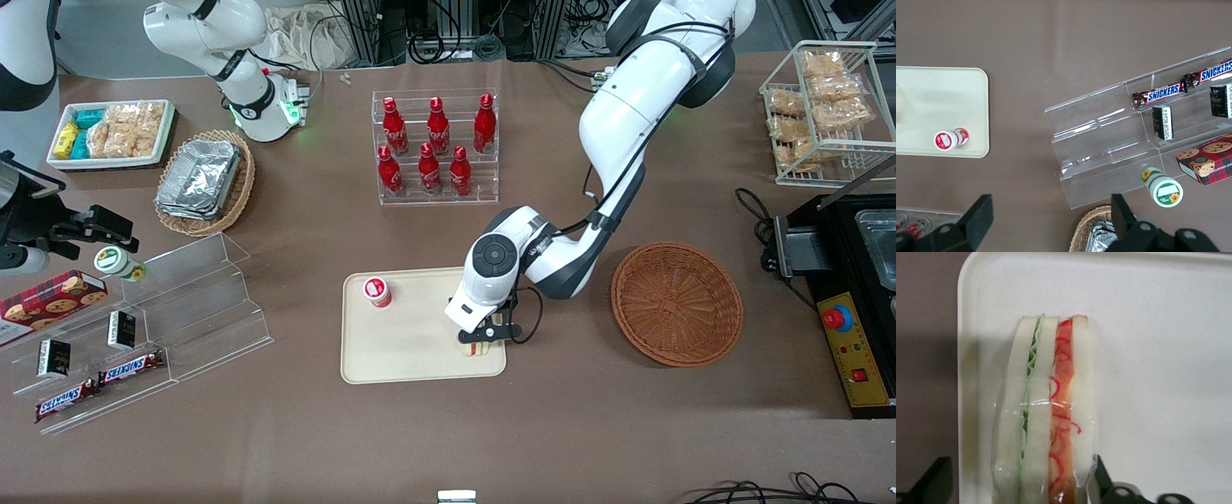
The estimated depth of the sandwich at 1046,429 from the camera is 14.0 cm.
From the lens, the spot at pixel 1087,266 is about 19.2 cm away.
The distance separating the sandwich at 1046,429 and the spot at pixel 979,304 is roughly 10.7 cm.
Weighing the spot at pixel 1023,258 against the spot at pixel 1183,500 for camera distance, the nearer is the spot at pixel 1183,500.
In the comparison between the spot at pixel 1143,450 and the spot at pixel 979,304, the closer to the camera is the spot at pixel 979,304.
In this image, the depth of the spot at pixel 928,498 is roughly 12.0 cm.
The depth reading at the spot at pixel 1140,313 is 20.0 cm.
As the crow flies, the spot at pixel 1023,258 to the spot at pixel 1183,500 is 17.2 cm.
